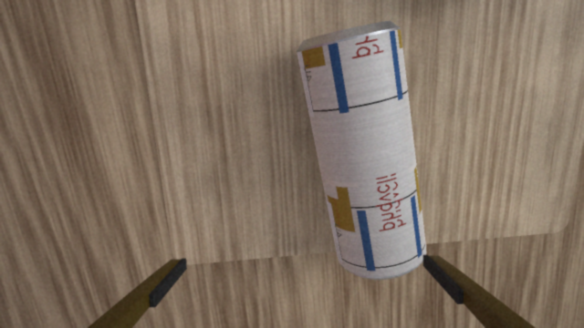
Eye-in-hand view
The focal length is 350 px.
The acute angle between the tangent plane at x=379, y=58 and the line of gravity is 75°.
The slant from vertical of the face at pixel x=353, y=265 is 39°.
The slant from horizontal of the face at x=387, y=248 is 6°.
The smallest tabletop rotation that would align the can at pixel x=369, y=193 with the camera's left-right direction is 78°.
